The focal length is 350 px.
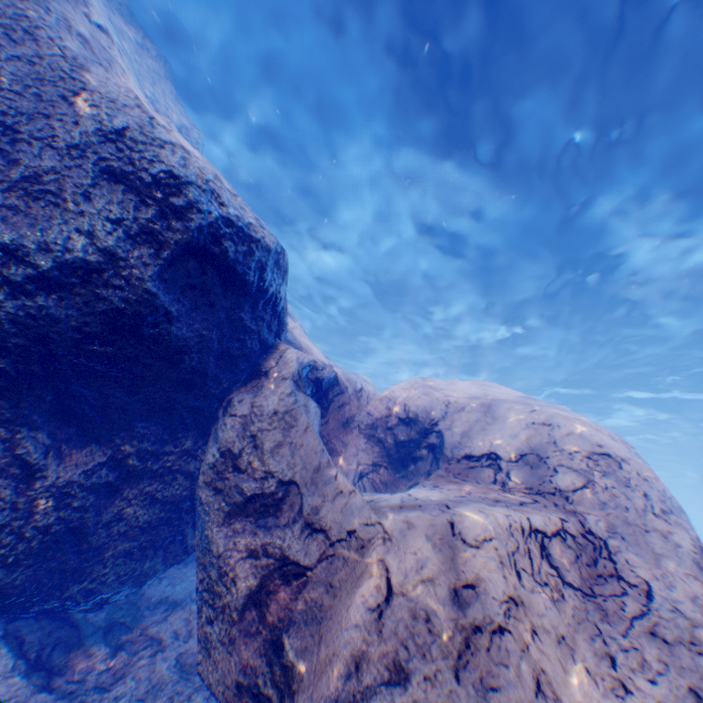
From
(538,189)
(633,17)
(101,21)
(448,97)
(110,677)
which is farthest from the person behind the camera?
(538,189)

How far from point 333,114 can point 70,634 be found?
11.3 meters

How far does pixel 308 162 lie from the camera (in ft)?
35.2

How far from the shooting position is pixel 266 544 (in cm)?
377

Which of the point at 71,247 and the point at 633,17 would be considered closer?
the point at 71,247

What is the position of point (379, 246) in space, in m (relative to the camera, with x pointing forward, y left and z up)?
(13.52, -1.08, 4.03)

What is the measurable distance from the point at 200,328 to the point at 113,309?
2.93 ft

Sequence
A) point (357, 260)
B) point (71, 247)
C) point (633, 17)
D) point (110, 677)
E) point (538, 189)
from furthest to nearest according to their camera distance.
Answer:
1. point (357, 260)
2. point (538, 189)
3. point (633, 17)
4. point (110, 677)
5. point (71, 247)

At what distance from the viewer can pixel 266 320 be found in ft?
16.3

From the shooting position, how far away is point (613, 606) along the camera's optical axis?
10.5 ft

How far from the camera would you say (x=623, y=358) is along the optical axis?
55.0ft

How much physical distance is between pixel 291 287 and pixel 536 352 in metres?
13.1

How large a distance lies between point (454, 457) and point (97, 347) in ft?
15.9

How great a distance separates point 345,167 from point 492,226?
502cm

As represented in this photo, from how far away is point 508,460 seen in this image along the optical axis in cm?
495

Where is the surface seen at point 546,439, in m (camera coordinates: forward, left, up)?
(4.94, -2.74, -1.24)

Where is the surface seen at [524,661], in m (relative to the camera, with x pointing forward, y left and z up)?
(2.69, -1.32, -2.37)

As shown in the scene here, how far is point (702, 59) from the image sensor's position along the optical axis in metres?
6.55

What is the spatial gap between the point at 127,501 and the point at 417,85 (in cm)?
976

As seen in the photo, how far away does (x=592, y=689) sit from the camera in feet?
8.79

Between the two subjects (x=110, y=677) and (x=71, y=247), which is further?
(x=110, y=677)

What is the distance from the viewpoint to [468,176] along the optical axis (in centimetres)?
988

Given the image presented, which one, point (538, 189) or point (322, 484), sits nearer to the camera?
point (322, 484)
